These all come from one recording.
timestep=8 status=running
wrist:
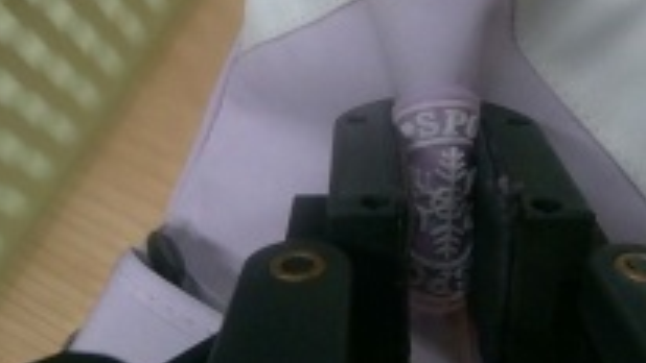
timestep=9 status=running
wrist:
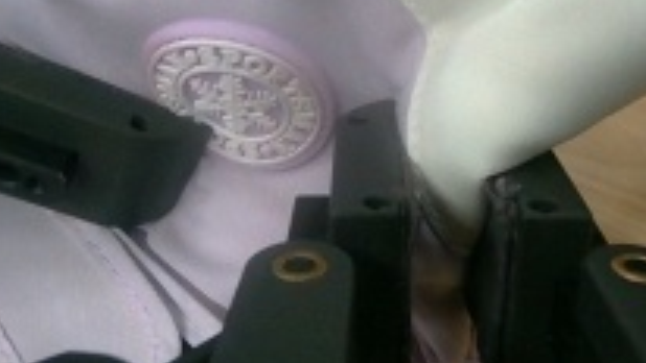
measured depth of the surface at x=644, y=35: 0.074 meters.
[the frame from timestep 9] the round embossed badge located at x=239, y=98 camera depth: 0.095 meters.
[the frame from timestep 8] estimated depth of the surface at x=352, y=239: 0.076 meters.
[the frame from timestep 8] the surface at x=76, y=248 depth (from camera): 0.252 meters.
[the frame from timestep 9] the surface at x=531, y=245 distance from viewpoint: 0.077 meters.
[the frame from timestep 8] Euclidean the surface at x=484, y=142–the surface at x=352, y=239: 0.024 meters.
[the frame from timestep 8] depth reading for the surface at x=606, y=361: 0.064 meters.
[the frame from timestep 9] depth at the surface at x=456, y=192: 0.090 meters.
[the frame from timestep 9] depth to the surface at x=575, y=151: 0.233 meters.
